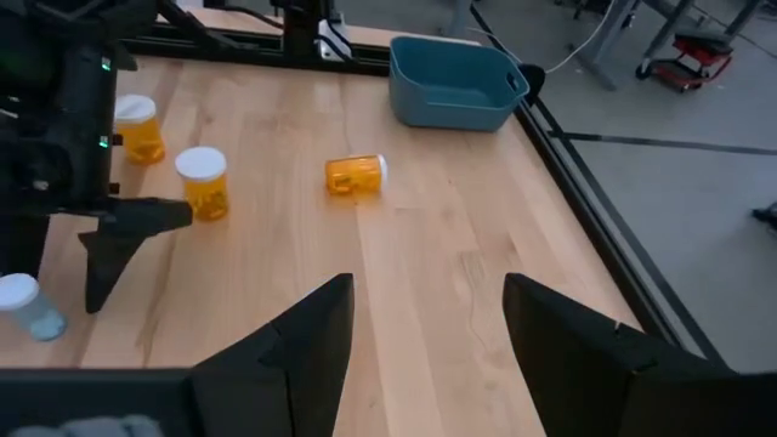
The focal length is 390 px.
> With columns numbered from the right edge, is the column shift that would bring the bottle @ column 26, row 302 to the centre positive or negative?
a. positive
b. negative
b
> To drag a cursor across this photo from the bottle @ column 26, row 302 to the round white cap @ column 200, row 163, which way would you move the mouse, left or right?
a. right
b. left
a
